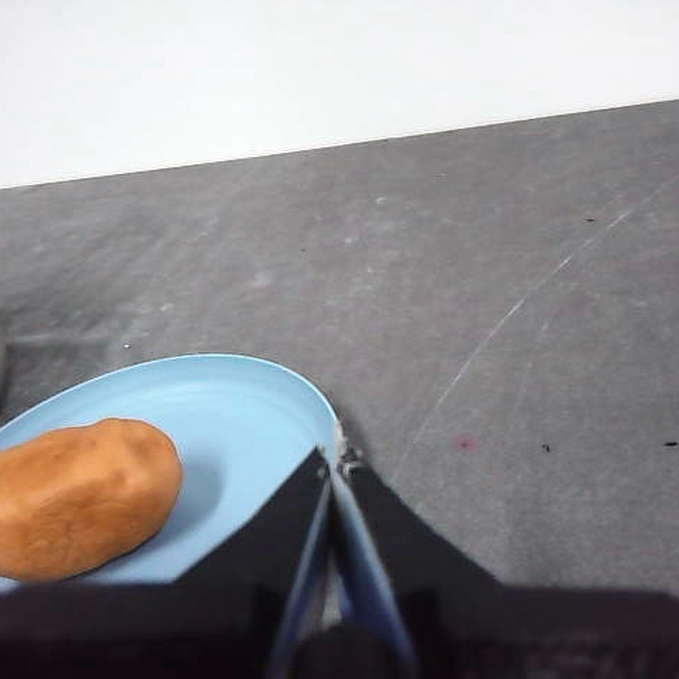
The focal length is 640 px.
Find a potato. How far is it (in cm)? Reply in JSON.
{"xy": [70, 498], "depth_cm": 24.9}
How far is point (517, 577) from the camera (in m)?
0.242
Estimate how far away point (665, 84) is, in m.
0.672
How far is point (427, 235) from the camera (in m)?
0.512
